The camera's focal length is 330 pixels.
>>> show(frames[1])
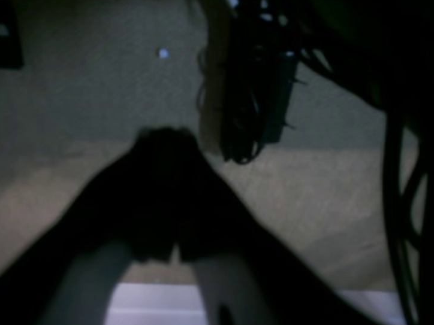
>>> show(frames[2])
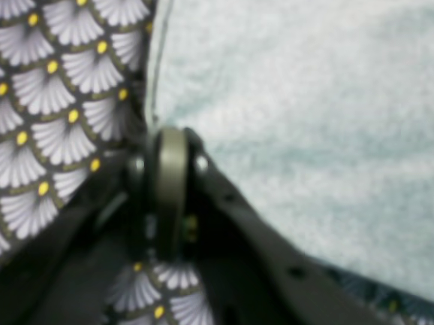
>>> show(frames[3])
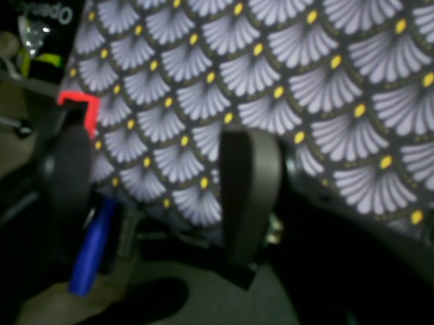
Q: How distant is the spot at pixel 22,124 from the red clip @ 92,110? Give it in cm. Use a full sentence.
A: The 3D distance between the red clip @ 92,110 and the spot at pixel 22,124 comes to 119.1 centimetres.
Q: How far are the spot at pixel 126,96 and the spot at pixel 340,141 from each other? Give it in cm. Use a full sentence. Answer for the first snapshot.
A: Measured in 3D, the distance from the spot at pixel 126,96 to the spot at pixel 340,141 is 51.0 centimetres.
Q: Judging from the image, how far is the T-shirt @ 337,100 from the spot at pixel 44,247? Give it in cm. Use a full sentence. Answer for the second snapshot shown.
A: The direct distance between the T-shirt @ 337,100 and the spot at pixel 44,247 works out to 15.9 centimetres.
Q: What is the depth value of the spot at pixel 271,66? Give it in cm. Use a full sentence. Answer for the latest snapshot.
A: In camera coordinates, the spot at pixel 271,66 has a depth of 18.7 centimetres.
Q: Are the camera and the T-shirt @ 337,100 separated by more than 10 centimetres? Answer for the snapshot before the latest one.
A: Yes
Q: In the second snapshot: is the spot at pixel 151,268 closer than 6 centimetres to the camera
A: No
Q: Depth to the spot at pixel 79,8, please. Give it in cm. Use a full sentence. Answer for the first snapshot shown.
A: Judging by eye, the spot at pixel 79,8 is 58.7 centimetres from the camera.
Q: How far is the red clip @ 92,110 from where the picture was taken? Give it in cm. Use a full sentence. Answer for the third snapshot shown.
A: Judging by eye, the red clip @ 92,110 is 21.1 centimetres from the camera.
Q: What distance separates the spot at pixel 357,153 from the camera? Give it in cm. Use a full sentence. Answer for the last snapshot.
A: The spot at pixel 357,153 is at a depth of 17.3 centimetres.
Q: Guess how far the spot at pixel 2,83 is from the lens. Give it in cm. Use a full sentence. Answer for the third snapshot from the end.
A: The depth of the spot at pixel 2,83 is 66.1 centimetres.
